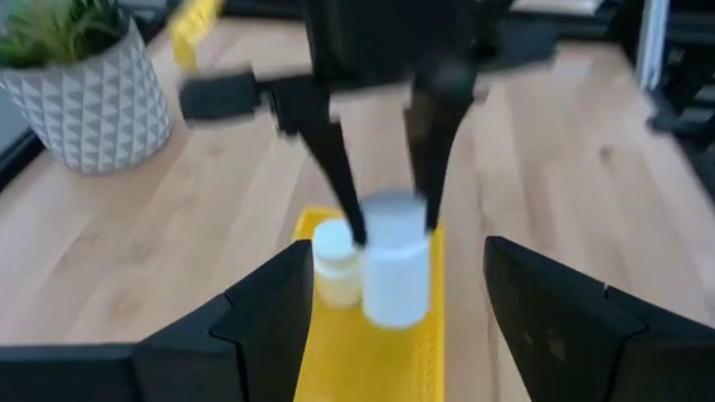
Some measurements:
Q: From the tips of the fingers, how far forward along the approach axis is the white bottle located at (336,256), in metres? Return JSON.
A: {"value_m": 0.149}
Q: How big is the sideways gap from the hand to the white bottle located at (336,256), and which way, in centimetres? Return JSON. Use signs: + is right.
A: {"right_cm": -2.6}
